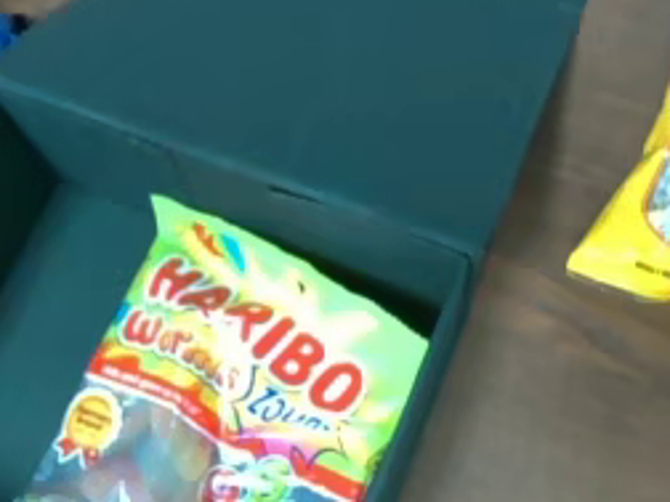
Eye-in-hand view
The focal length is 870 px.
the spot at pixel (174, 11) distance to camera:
384 mm
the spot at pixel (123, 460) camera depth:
338 mm
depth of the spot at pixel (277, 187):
315 mm
